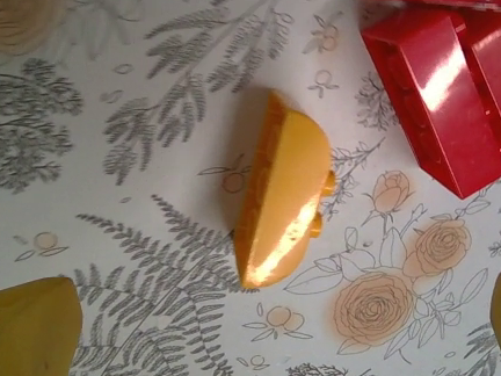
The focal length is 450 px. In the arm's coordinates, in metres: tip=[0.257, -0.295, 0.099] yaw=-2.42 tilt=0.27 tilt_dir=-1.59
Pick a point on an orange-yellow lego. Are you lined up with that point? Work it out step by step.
Orange-yellow lego: pixel (278, 193)
Going straight down, the gripper lands at: (249, 187)
Offset right in the image ~ 0.009 m
Offset up in the image ~ 0.001 m
Image right, in the arm's axes = (cos(yaw), sin(yaw)) = (cos(-2.42), sin(-2.42)) = (-0.751, -0.661)
Image up, in the arm's axes = (-sin(yaw), cos(yaw)) = (0.661, -0.751)
Move = offset right * image right + offset up * image up = 0.009 * (-0.751, -0.661) + 0.001 * (0.661, -0.751) = (-0.006, -0.007) m
New position = tip + move = (0.257, -0.295) + (-0.006, -0.007) = (0.251, -0.302) m
Length of the move = sqrt((-0.006)**2 + (-0.007)**2) = 0.009 m
Lined up (within 0.02 m)? 0.009 < 0.02, so yes
